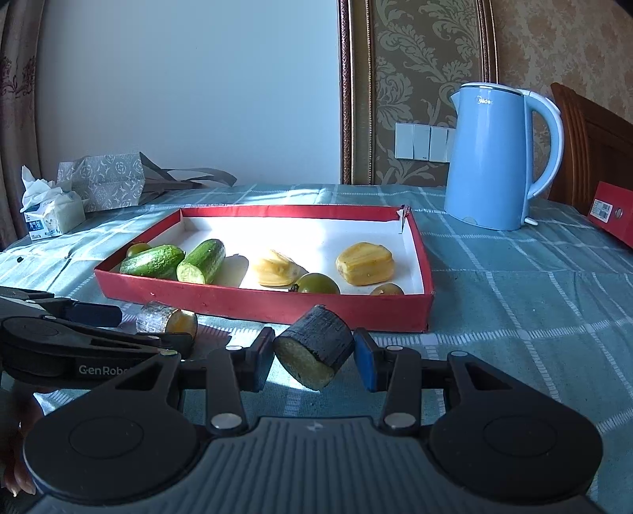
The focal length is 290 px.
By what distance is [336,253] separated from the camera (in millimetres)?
327

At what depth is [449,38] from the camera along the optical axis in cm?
51.6

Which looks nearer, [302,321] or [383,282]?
[302,321]

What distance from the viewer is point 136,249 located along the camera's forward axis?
28.4 cm

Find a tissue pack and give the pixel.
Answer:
(51, 211)

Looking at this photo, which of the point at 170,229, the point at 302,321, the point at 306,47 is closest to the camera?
the point at 302,321

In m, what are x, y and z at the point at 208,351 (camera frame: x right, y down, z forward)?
(-0.075, 0.063, 0.196)

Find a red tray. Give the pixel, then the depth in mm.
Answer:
(253, 306), 215 mm

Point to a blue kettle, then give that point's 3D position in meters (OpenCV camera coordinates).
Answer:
(498, 157), at (0.282, -0.161, 0.368)

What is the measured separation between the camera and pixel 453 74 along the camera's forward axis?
560 millimetres

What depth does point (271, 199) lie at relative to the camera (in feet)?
1.792

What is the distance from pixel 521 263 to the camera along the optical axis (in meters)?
0.303

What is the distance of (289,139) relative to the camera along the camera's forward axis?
0.718 metres

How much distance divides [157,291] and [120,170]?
468 mm

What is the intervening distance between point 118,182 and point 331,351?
25.09 inches

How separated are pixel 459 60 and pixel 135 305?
2.670ft

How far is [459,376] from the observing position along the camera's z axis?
7.1 cm

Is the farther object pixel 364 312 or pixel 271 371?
pixel 364 312

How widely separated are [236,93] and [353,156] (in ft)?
1.185

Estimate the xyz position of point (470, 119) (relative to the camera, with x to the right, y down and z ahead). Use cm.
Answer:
(24.7, -22.7, 38.0)
